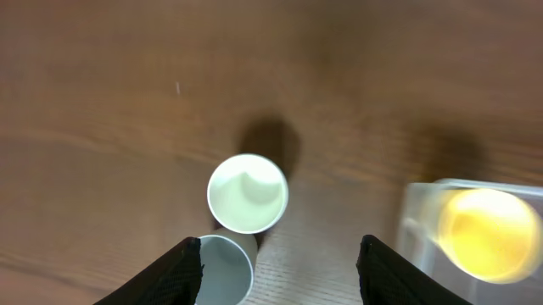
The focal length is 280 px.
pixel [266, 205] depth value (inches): 12.7
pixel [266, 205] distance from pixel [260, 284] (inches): 4.0
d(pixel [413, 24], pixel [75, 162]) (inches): 17.6
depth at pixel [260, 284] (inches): 13.3
